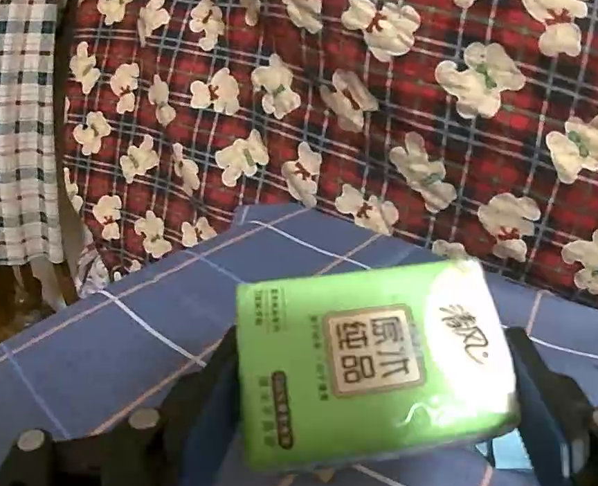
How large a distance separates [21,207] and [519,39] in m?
0.793

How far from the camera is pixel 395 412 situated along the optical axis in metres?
0.090

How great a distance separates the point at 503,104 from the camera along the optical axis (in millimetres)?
318

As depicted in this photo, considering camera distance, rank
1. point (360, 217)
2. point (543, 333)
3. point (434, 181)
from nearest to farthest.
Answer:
point (543, 333), point (434, 181), point (360, 217)

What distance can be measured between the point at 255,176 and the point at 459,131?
27.9cm

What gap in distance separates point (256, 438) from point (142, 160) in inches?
23.83

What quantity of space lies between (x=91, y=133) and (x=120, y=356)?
1.688 ft

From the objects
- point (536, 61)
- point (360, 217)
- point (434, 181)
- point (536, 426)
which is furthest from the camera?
point (360, 217)

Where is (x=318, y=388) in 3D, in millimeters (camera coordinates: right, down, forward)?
(4, 34, 95)

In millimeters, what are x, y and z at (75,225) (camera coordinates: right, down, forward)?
(-441, -29, 749)

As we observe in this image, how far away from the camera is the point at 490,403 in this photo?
0.087 meters

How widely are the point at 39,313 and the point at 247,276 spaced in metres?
0.964

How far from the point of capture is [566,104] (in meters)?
0.287

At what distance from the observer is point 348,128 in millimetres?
433

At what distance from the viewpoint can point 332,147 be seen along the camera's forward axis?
0.460m

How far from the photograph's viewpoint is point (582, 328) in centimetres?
31.6

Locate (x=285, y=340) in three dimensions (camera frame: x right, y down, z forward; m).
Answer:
(-0.004, 0.024, 0.102)

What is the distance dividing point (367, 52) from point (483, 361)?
34.4 centimetres

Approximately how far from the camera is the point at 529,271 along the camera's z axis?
0.371 meters

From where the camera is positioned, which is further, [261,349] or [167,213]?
[167,213]

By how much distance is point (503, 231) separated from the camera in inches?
14.58

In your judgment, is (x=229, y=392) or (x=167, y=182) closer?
(x=229, y=392)
